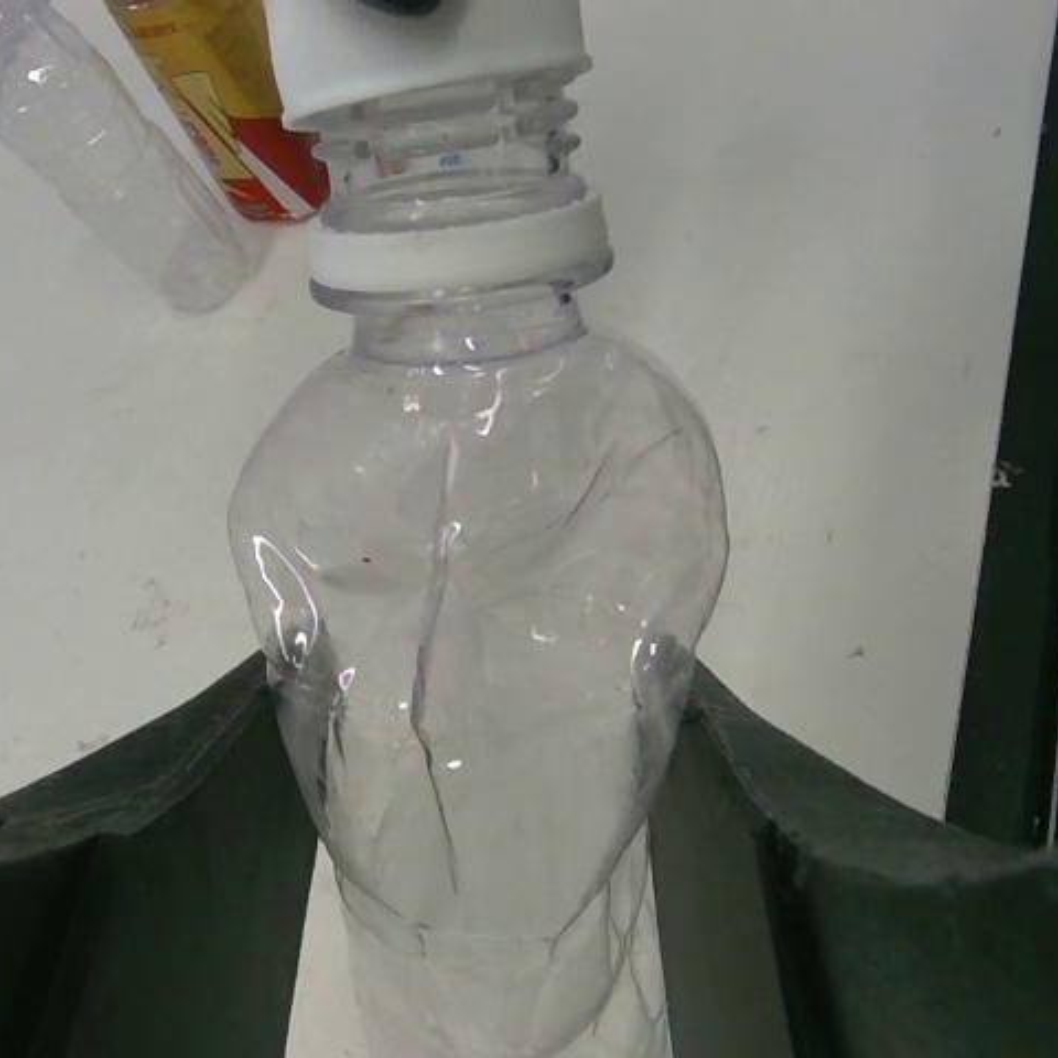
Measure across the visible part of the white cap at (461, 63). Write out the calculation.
Physical size ~ 2.8 cm
Edge pixels: (274, 63), (585, 63)
Apparent size = 585 - 274 = 311 px
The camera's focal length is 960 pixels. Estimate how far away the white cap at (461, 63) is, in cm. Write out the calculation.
Depth = focal length * physical size / apparent size = 960 * 2.8 / 311 = 8.6 cm
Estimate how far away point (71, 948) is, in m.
0.062
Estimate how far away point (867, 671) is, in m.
0.358
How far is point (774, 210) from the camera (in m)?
0.462
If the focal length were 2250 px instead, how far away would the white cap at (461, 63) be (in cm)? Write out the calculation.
Depth = focal length * physical size / apparent size = 2250 * 2.8 / 311 = 20.3 cm
